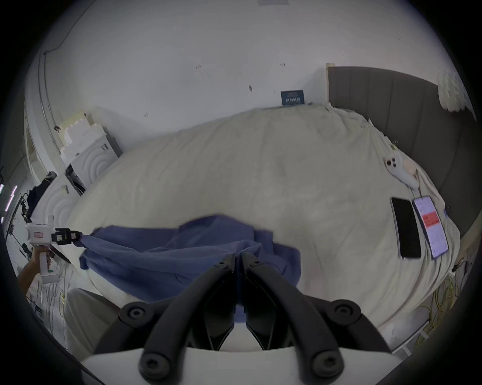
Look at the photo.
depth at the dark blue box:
89.8 centimetres
